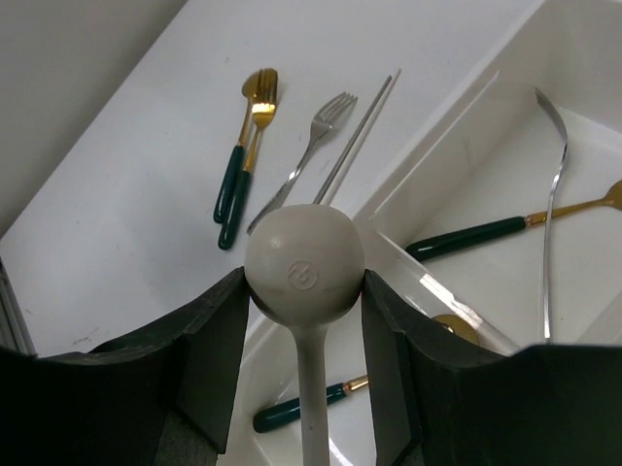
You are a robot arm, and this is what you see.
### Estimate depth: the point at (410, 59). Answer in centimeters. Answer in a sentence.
The camera sees the point at (410, 59) at a depth of 34.9cm.

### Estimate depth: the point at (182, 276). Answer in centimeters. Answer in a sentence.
The camera sees the point at (182, 276) at a depth of 38.5cm.

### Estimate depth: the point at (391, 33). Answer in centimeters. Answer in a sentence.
The camera sees the point at (391, 33) at a depth of 36.7cm.

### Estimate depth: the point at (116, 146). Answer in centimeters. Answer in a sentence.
The camera sees the point at (116, 146) at a depth of 50.1cm.

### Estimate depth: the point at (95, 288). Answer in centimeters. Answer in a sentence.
The camera sees the point at (95, 288) at a depth of 43.4cm.

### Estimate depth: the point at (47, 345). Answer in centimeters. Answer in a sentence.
The camera sees the point at (47, 345) at a depth of 44.1cm.

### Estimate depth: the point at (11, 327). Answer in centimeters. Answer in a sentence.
The distance between the lens and the point at (11, 327) is 47.5cm.

